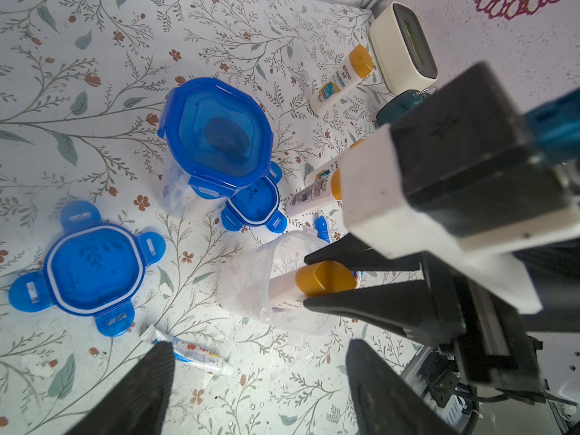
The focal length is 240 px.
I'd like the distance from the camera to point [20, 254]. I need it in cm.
About 19.8cm.
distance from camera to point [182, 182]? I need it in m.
About 0.184m.
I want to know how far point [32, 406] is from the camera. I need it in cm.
About 18.3cm.
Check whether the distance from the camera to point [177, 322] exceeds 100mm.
Yes.
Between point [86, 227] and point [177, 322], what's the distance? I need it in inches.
About 5.2in.
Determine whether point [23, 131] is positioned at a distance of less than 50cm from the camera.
Yes.
